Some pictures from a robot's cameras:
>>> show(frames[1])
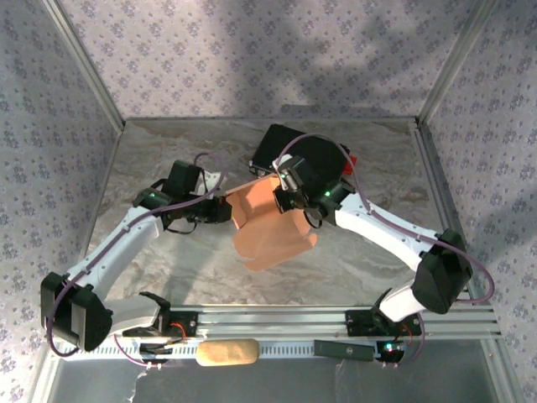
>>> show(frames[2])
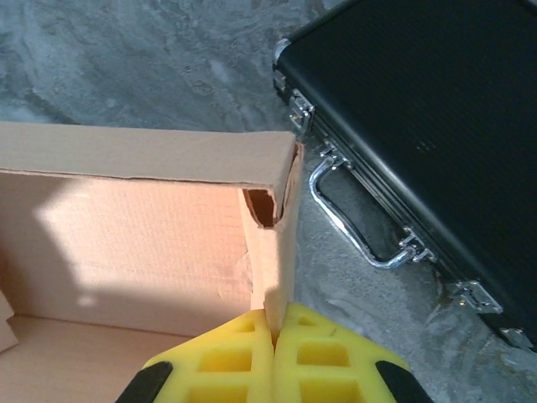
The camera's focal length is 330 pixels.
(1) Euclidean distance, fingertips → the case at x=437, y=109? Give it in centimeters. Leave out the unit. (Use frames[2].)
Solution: 22.1
